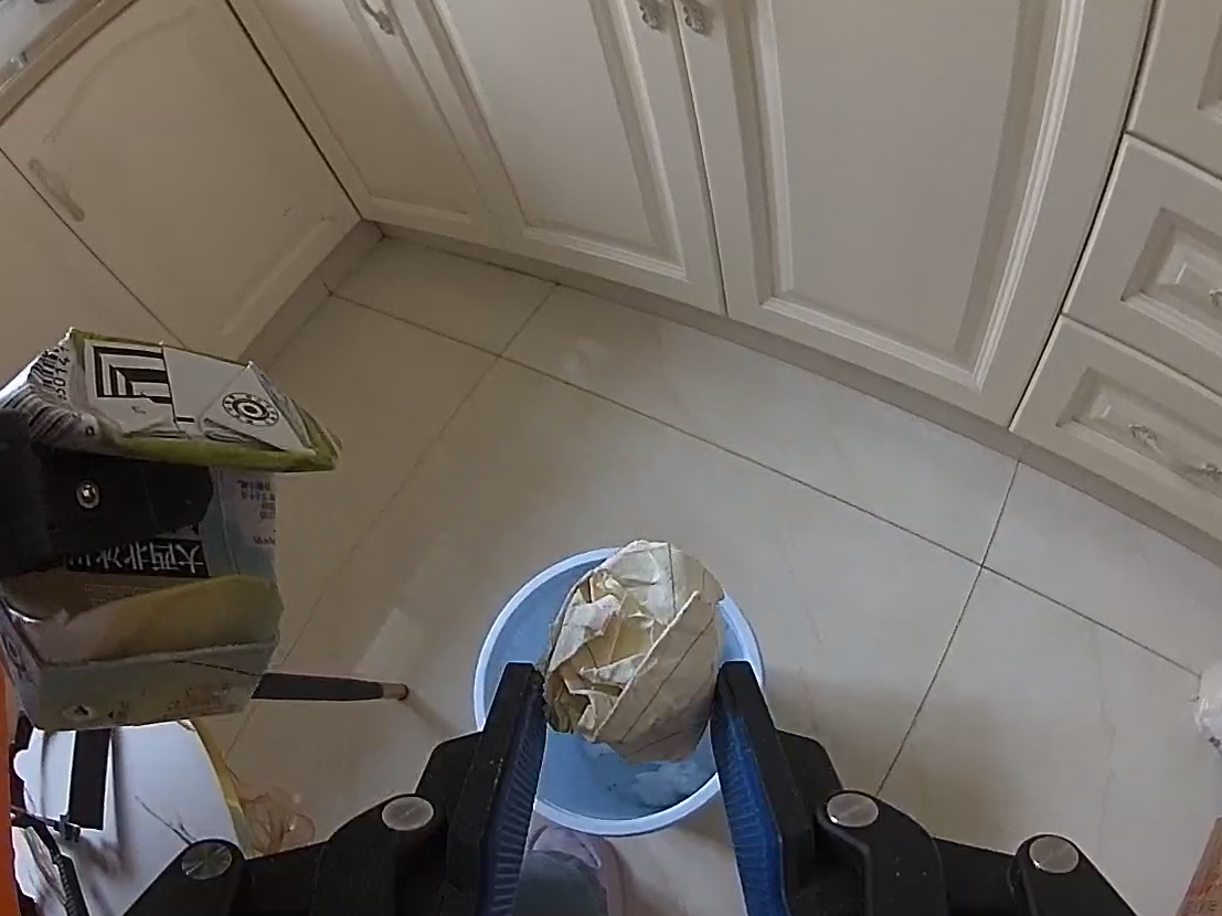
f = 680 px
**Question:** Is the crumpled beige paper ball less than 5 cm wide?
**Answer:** yes

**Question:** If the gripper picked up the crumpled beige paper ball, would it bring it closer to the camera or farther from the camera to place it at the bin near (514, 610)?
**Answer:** farther

